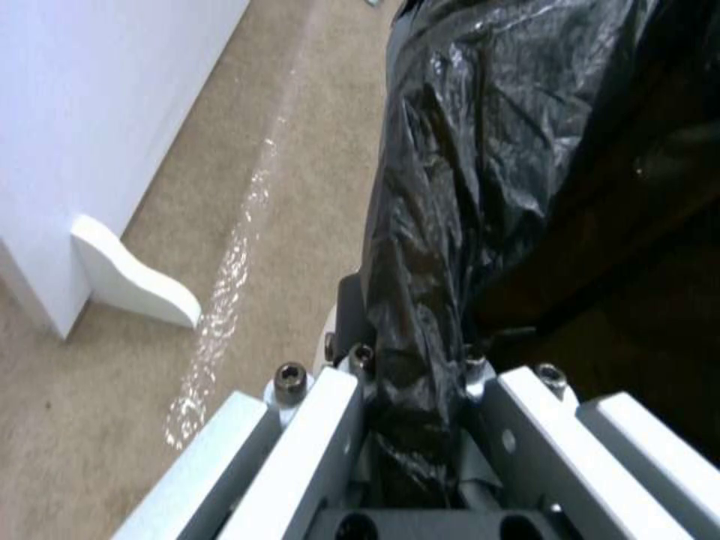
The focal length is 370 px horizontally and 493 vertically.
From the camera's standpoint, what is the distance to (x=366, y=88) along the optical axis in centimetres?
90.0

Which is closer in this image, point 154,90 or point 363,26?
point 154,90

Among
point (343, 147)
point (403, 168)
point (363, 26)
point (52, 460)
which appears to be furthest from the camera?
point (363, 26)

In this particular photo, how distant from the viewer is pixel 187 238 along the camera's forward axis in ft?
1.889

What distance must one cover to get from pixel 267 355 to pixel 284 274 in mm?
113

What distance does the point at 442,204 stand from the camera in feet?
0.338

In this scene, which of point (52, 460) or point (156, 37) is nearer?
point (52, 460)

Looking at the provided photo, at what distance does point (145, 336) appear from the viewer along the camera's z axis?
1.605ft

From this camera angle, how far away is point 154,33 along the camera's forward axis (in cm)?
52.7

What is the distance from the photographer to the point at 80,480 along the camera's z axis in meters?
0.399

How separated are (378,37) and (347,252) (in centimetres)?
61.1

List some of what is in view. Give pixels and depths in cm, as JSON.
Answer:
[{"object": "black bag", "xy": [451, 187], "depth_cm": 10.5}]

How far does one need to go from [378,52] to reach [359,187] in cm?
41.7

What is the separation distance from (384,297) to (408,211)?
19 mm

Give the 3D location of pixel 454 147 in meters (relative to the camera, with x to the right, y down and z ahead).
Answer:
(0.027, -0.026, 0.105)

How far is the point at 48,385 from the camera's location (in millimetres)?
434

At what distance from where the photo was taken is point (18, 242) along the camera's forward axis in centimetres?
35.5

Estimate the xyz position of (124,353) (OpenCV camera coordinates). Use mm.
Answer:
(-306, 83, 473)
